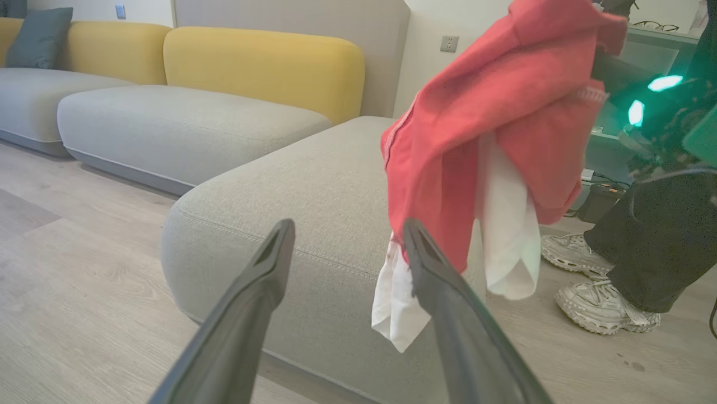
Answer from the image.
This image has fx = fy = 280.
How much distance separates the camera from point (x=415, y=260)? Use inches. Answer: about 3.6in
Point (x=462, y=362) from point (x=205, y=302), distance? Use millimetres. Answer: about 554mm
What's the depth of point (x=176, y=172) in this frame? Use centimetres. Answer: about 104.8cm
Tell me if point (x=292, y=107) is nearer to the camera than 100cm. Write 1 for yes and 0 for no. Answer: 0
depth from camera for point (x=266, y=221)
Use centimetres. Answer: about 45.8cm
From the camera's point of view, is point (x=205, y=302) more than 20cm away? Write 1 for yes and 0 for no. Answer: 1
